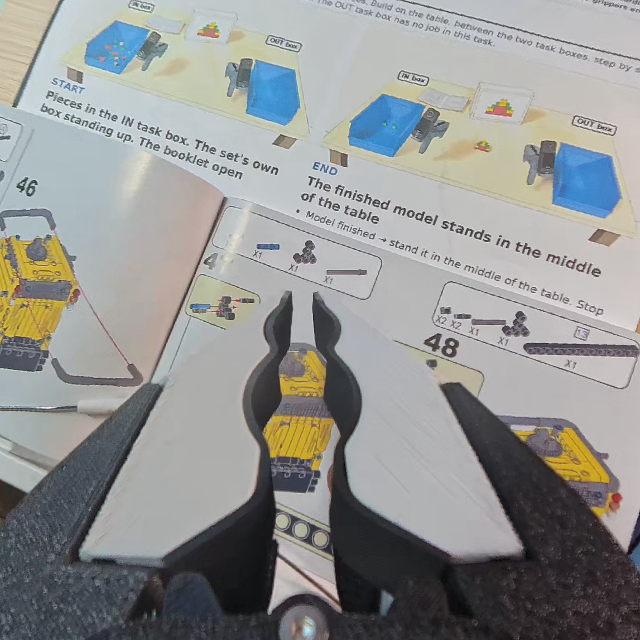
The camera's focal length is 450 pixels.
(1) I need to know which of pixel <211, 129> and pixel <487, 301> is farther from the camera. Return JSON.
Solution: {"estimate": "pixel <211, 129>"}
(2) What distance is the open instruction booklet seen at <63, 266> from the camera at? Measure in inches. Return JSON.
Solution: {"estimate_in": 7.2}
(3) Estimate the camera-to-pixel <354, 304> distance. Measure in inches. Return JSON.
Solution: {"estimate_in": 7.1}
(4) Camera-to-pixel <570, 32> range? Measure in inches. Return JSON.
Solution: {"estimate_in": 7.6}
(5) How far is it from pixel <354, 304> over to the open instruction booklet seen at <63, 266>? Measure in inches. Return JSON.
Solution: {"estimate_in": 4.7}
